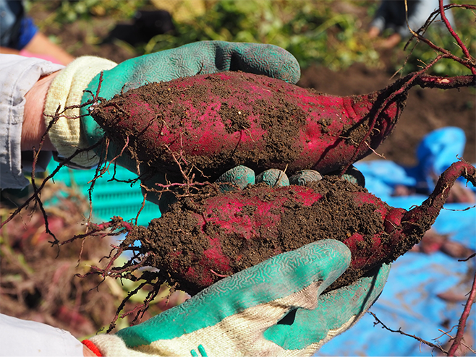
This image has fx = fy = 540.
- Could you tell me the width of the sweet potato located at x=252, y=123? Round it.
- I'd estimate 7 centimeters.
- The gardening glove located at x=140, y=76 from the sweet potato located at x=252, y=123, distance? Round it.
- Close to 10 centimeters.
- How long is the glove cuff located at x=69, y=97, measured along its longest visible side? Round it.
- It's 8 centimeters long.
